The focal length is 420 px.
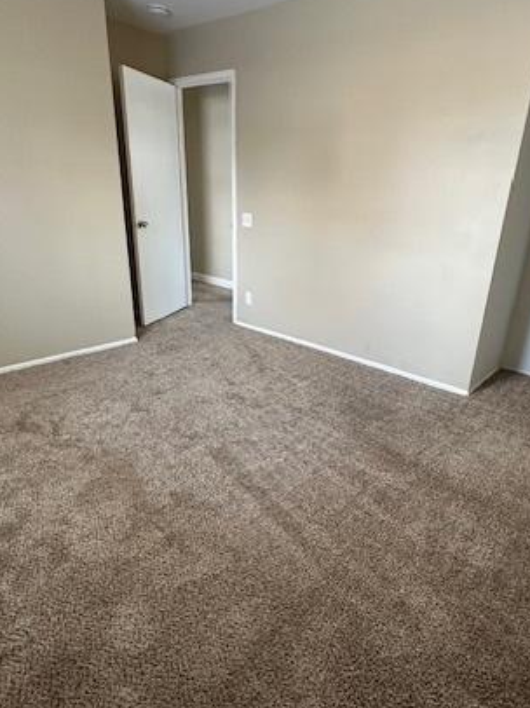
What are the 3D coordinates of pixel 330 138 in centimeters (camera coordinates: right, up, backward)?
(51, 161, -320)

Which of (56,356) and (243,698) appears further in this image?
(56,356)

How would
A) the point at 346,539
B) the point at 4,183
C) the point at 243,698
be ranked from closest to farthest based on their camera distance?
the point at 243,698
the point at 346,539
the point at 4,183

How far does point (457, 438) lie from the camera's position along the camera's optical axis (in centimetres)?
242

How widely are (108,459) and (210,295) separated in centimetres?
325

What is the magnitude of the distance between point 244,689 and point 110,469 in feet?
4.10

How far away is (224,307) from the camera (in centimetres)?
478

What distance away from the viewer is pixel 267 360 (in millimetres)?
3496

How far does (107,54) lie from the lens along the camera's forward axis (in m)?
3.15

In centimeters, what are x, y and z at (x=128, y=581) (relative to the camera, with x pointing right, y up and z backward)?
(-49, -83, -157)

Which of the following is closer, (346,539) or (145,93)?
(346,539)

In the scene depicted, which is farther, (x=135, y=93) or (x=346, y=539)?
(x=135, y=93)

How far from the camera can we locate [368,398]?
2.90 m

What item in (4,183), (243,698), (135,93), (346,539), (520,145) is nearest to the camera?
(243,698)

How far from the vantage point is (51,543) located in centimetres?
173

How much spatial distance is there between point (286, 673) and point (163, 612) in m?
0.46

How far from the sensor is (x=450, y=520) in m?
1.82

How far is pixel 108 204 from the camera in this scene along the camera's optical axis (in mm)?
3468

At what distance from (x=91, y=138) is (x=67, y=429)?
2136mm

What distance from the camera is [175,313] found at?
4.58 m

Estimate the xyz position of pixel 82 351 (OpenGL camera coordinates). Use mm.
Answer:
(-1446, 13, -3574)

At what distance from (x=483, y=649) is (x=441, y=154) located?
8.78 ft

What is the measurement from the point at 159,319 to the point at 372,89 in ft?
8.95
